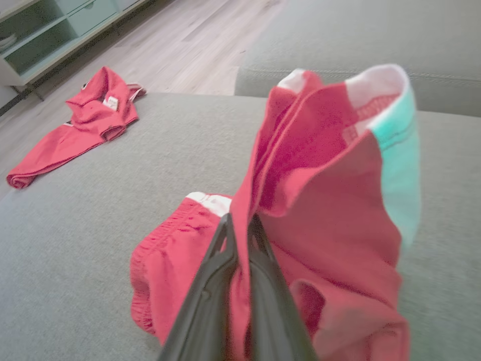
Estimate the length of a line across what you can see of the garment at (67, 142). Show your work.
Actual size ≈ 26.2 cm
Edge pixels: (20, 188), (129, 84)
Apparent size = sqrt((129 - 20)^2 + (188 - 84)^2) = 151 px
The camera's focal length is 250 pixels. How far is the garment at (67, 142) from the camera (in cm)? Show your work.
Distance = focal length * actual size / apparent size = 250 * 26.2 / 151 = 43.4 cm
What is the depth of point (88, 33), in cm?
183.5
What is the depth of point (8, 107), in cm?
179.1
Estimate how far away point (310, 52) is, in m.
0.461
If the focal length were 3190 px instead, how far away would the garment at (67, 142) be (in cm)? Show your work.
Distance = focal length * actual size / apparent size = 3190 * 26.2 / 151 = 553.5 cm
